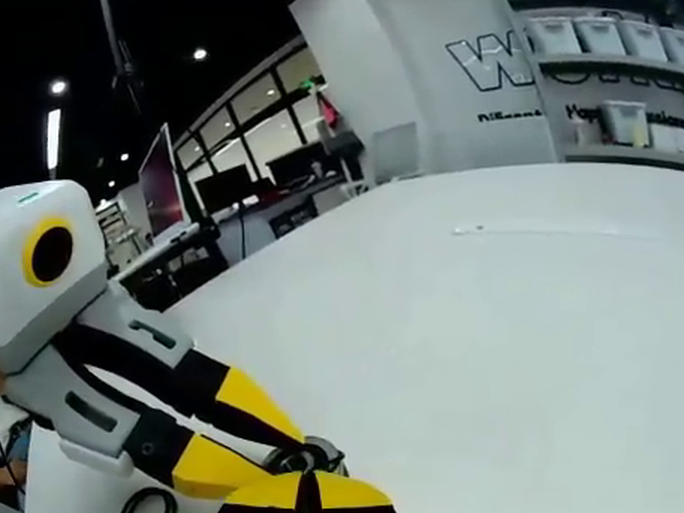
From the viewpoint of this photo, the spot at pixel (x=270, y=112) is 145.5 inches away.
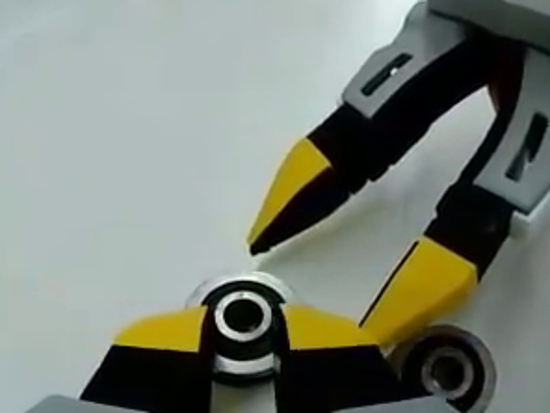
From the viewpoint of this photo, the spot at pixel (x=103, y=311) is 5.9 inches away.
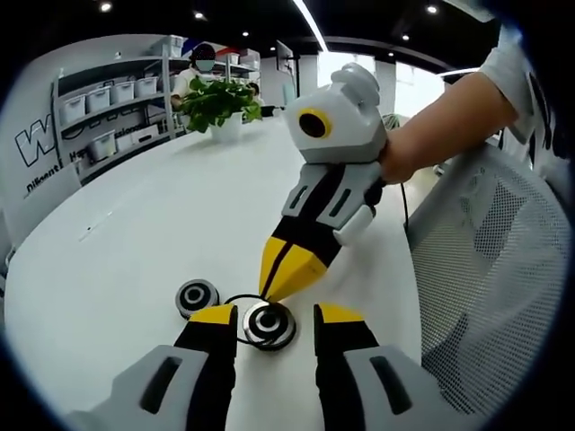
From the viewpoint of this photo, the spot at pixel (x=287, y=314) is 5.5 inches away.
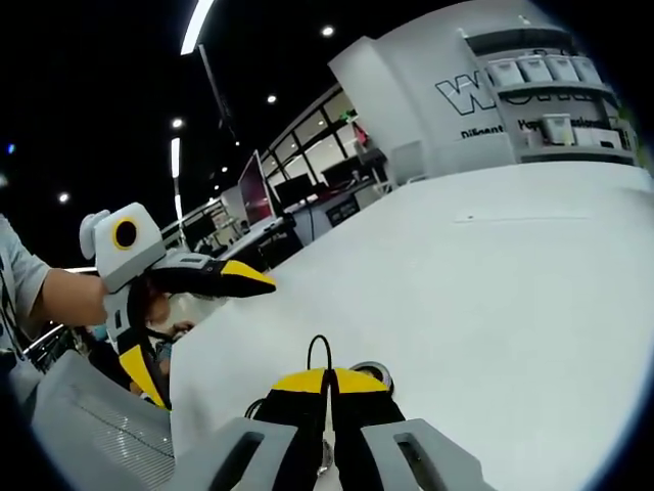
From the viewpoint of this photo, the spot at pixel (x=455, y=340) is 6.2 inches away.
